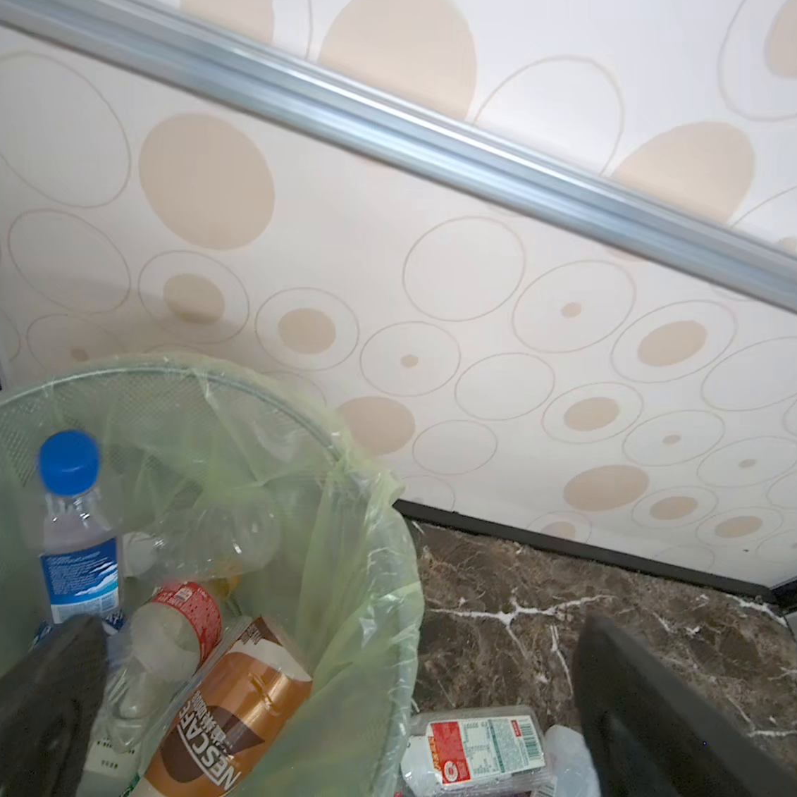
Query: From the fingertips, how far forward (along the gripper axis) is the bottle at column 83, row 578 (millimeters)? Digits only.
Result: 135
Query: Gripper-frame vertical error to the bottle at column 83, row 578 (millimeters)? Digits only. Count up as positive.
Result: -138
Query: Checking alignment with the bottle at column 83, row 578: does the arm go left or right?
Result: left
